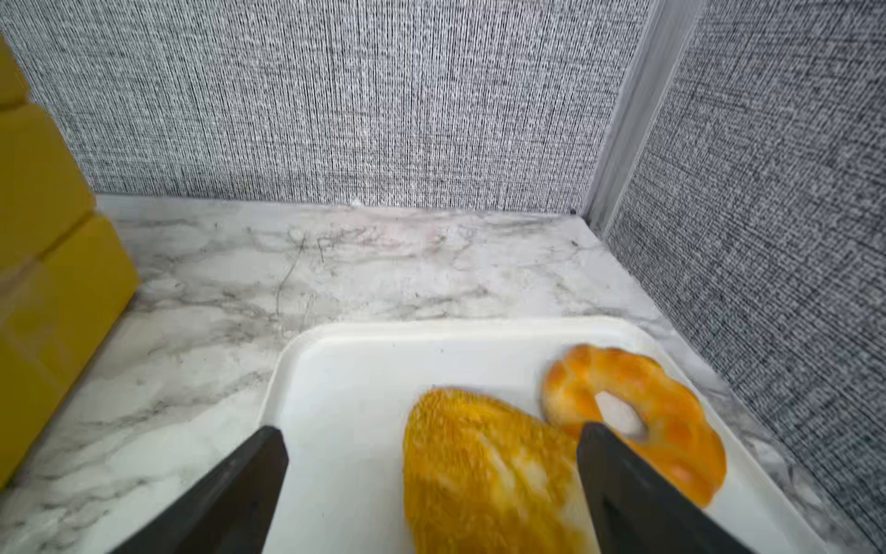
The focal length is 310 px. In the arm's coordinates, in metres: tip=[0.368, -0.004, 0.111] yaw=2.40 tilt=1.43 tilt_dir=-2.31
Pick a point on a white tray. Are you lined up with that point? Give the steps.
White tray: pixel (336, 374)
Where the gripper would land if lowered straight down: (424, 534)
Error right in the picture ≈ -0.069 m
Error up in the picture ≈ 0.100 m
Picture right, in the arm's axes = (cos(yaw), sin(yaw)) = (cos(2.40), sin(2.40)) = (-0.737, 0.675)
Picture up, in the arm's axes = (-sin(yaw), cos(yaw)) = (-0.675, -0.737)
Move = error right × picture right + error up × picture up = -0.069 × (-0.737, 0.675) + 0.100 × (-0.675, -0.737) = (-0.017, -0.120) m
New position = tip + move = (0.368, -0.004) + (-0.017, -0.120) = (0.351, -0.124) m
Length of the move = √((-0.017)² + (-0.120)²) = 0.121 m
Lined up (within 0.02 m)? 0.121 ≥ 0.02, so no
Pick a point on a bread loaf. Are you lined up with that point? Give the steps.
Bread loaf: pixel (479, 470)
Where the gripper would land if lowered straight down: (424, 534)
Error right in the picture ≈ 0.023 m
Error up in the picture ≈ 0.017 m
Picture right, in the arm's axes = (cos(yaw), sin(yaw)) = (cos(2.40), sin(2.40)) = (-0.737, 0.675)
Picture up, in the arm's axes = (-sin(yaw), cos(yaw)) = (-0.675, -0.737)
Move = error right × picture right + error up × picture up = 0.023 × (-0.737, 0.675) + 0.017 × (-0.675, -0.737) = (-0.028, 0.003) m
New position = tip + move = (0.368, -0.004) + (-0.028, 0.003) = (0.340, -0.001) m
Length of the move = √((-0.028)² + 0.003²) = 0.028 m
Lined up (within 0.02 m)? 0.028 ≥ 0.02, so no
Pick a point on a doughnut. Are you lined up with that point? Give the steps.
Doughnut: pixel (637, 407)
Where the gripper would land if lowered straight down: (424, 534)
Error right in the picture ≈ 0.146 m
Error up in the picture ≈ 0.077 m
Picture right, in the arm's axes = (cos(yaw), sin(yaw)) = (cos(2.40), sin(2.40)) = (-0.737, 0.675)
Picture up, in the arm's axes = (-sin(yaw), cos(yaw)) = (-0.675, -0.737)
Move = error right × picture right + error up × picture up = 0.146 × (-0.737, 0.675) + 0.077 × (-0.675, -0.737) = (-0.160, 0.042) m
New position = tip + move = (0.368, -0.004) + (-0.160, 0.042) = (0.208, 0.038) m
Length of the move = √((-0.160)² + 0.042²) = 0.165 m
Lined up (within 0.02 m)? 0.165 ≥ 0.02, so no
